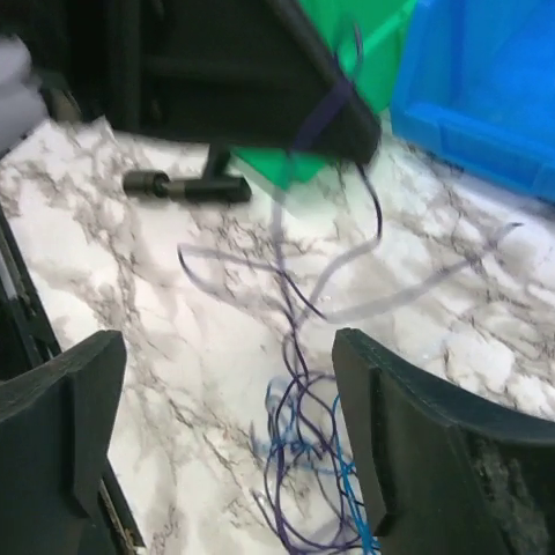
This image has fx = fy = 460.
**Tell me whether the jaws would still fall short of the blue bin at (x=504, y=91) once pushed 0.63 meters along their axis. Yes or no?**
No

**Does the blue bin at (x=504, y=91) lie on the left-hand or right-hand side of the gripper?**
right

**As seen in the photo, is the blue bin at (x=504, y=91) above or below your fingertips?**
Above

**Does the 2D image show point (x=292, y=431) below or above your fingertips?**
Below

